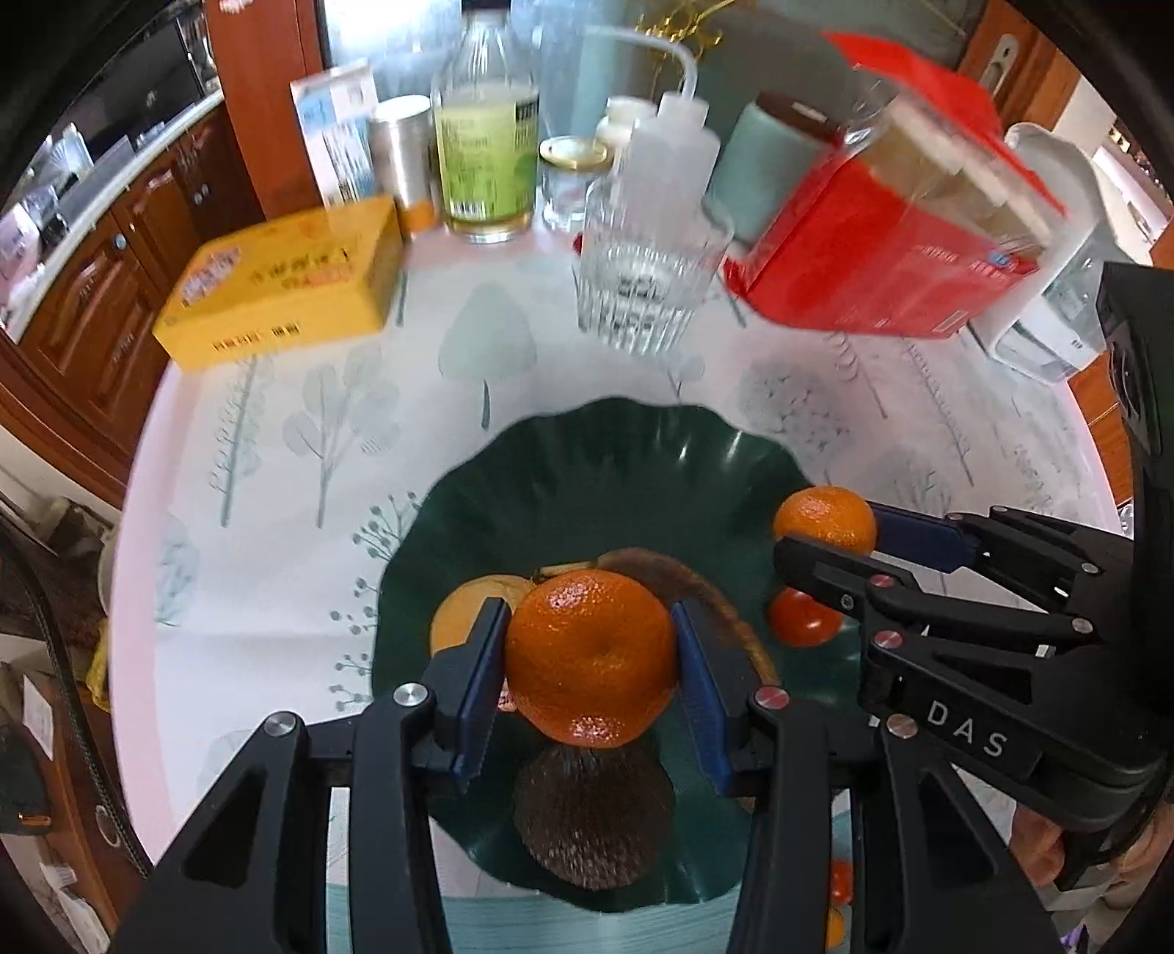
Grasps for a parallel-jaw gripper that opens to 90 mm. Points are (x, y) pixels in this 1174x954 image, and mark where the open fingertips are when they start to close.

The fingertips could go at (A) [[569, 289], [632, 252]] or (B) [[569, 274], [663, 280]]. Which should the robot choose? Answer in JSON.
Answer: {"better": "A", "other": "finger_hits_object"}

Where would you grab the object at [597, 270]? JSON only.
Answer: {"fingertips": [[572, 252], [726, 282]]}

